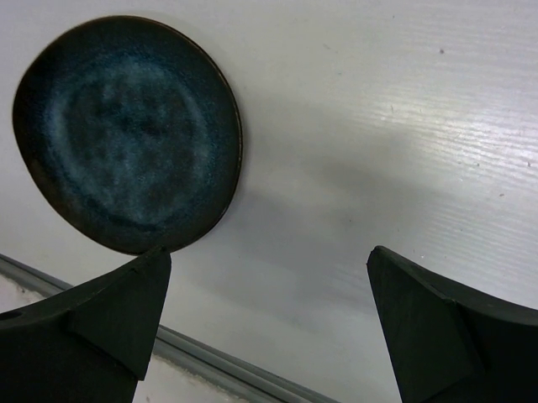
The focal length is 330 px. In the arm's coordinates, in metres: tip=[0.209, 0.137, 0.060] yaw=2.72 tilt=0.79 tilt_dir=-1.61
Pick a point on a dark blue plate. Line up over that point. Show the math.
Dark blue plate: pixel (128, 123)
Spot straight below the gripper: (309, 223)
Gap right in the picture ≈ -0.134 m
Gap up in the picture ≈ 0.068 m
Picture right, in the arm's axes = (cos(yaw), sin(yaw)) = (cos(2.72), sin(2.72)) = (-0.912, 0.409)
Picture up, in the arm's axes = (-sin(yaw), cos(yaw)) = (-0.409, -0.912)
Move = gap right × picture right + gap up × picture up = -0.134 × (-0.912, 0.409) + 0.068 × (-0.409, -0.912) = (0.094, -0.117) m
New position = tip + move = (0.209, 0.137) + (0.094, -0.117) = (0.303, 0.020) m
Distance to move = √(0.094² + (-0.117)²) = 0.150 m
Lined up before moving (within 0.02 m)? 0.150 ≥ 0.02, so no
